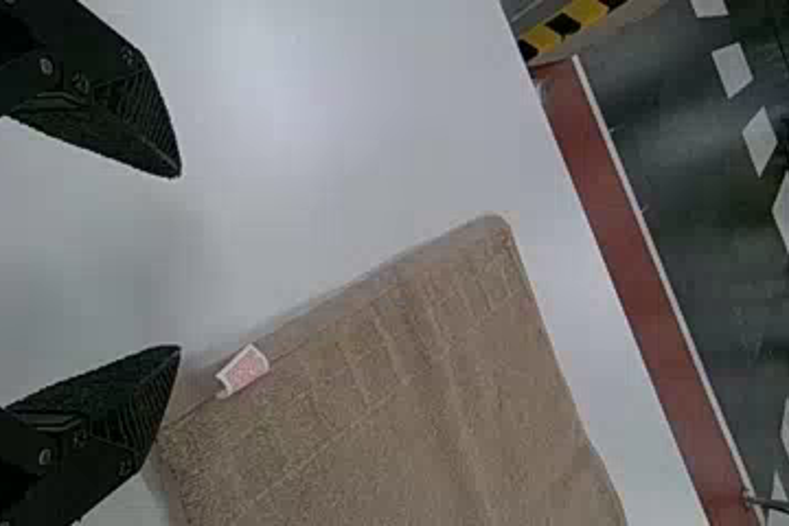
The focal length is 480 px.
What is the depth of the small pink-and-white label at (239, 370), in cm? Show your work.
Physical span ≈ 2.5 cm
Edge pixels: (221, 383), (263, 355)
Span in the image = √((263 - 221)² + (383 - 355)²) = 50 px
Distance = focal length · physical span / span in the image = 480 · 2.5 / 50 = 24.0 cm
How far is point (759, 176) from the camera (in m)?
5.275
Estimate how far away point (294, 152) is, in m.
0.314
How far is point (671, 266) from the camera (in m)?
2.952
